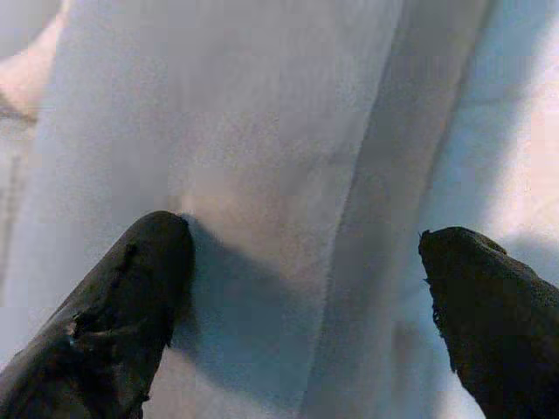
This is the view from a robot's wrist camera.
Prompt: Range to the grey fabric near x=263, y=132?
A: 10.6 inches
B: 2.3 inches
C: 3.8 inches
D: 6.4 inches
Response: C: 3.8 inches

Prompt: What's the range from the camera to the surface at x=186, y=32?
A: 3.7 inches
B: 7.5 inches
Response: A: 3.7 inches

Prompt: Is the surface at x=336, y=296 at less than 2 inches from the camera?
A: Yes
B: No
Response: B: No

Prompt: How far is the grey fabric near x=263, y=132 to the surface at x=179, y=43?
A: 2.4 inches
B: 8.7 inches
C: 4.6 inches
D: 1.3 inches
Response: D: 1.3 inches

